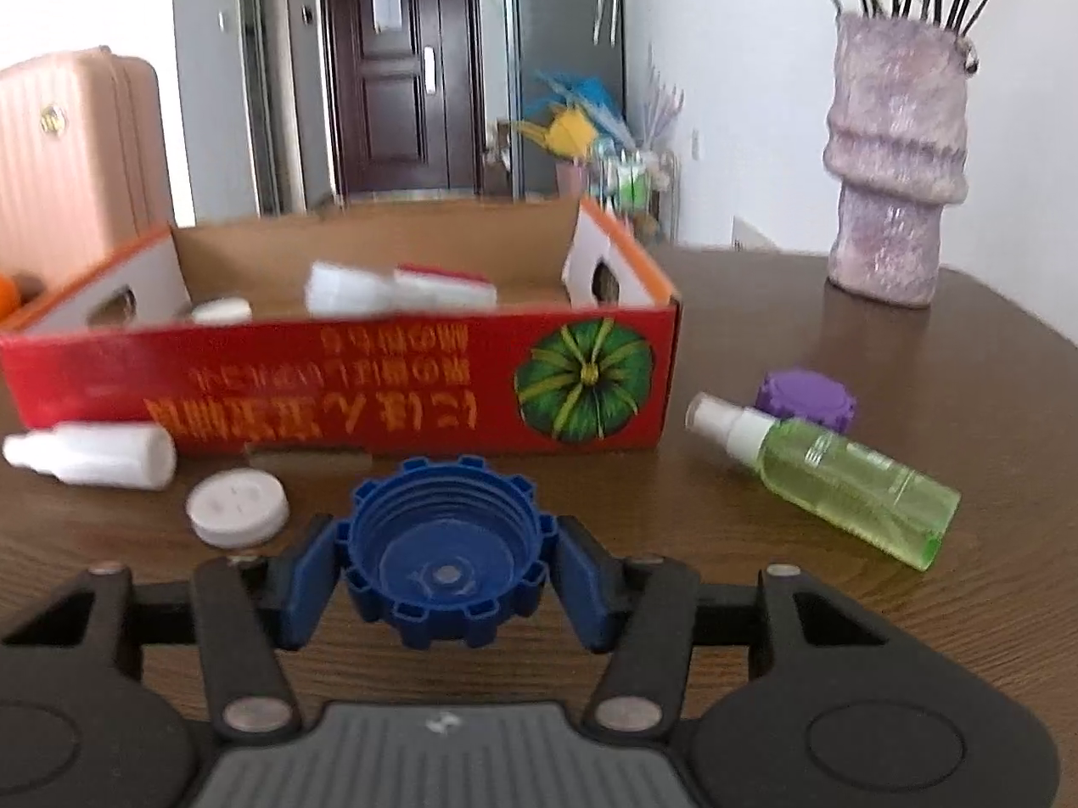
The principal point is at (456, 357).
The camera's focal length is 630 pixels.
pos of the vase relative to cam, x right, y down, z forward, in centimetres
Answer:
(35.3, -20.6, 36.8)
